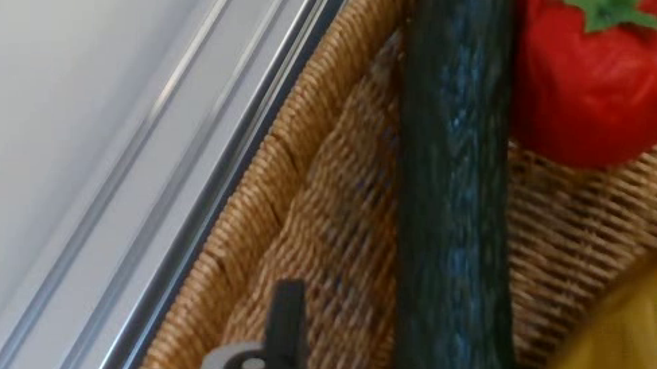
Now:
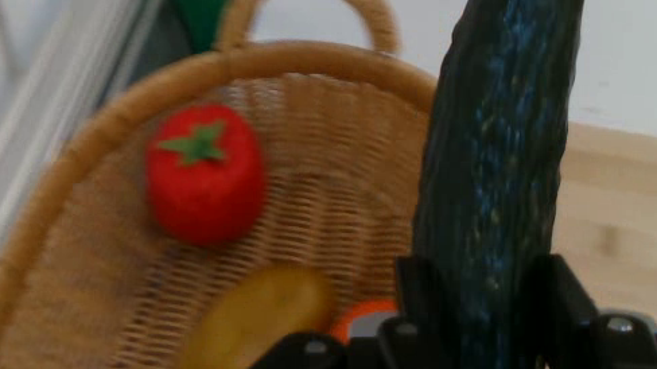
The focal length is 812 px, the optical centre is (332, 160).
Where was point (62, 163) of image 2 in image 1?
[377, 0]
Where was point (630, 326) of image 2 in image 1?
on the gripper
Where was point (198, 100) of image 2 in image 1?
out of view
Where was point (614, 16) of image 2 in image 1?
out of view
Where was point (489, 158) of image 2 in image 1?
out of view
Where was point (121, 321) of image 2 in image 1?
hidden
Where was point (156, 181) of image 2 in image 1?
[535, 51]
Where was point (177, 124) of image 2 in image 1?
out of view
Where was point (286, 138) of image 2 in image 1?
out of view
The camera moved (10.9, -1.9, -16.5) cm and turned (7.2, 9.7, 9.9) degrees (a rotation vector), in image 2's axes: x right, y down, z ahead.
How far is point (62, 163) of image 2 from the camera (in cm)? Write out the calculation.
In image 1: (377, 0)
Lens distortion: small
Corrected for the turn = (377, 0) rotated by (-7.2, -9.7, -9.9) degrees = (221, 109)
Shift in x = 221 - 62 = 159 px
Pixels from centre = 221 - 332 = -111 px
Depth = (focal length * move right - pixels from centre * move ahead) / shift = (812 * 10.9 - (-111) * (-16.5)) / 159 = (8850.8 - 1831.5) / 159 = 7019.3 / 159 = 44.1 cm
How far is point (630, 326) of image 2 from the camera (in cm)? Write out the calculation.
In image 1: it moves with the camera, so can't triangulate
Depth by eye ≈ 13.8 cm
